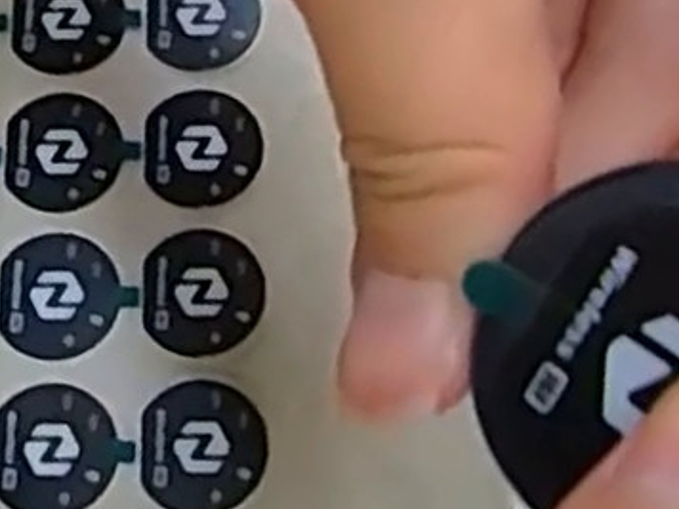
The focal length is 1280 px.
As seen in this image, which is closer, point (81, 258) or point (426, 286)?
point (426, 286)

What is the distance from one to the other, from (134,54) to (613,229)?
17.5cm

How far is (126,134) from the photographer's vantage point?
9.84 inches

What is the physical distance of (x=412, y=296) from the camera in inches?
4.09

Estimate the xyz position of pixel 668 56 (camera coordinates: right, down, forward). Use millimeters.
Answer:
(28, -17, 110)

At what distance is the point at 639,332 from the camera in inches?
3.76

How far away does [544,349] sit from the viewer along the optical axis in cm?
9.9

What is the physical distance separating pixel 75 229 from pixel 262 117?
0.04m

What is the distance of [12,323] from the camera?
237 millimetres

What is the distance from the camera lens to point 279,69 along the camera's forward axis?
257 millimetres

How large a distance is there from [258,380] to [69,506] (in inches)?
1.61

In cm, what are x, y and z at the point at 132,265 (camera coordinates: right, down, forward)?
(-3.9, 0.2, 24.2)

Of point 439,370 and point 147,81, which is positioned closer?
point 439,370

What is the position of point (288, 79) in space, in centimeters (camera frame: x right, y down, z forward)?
(-1.0, -3.5, 25.6)

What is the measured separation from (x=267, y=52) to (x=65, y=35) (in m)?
0.04

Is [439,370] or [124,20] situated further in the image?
[124,20]

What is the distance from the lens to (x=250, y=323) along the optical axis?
23.9cm

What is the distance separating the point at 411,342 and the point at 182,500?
0.14 m

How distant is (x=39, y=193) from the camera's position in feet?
0.81

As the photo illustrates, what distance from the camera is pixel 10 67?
0.25 meters
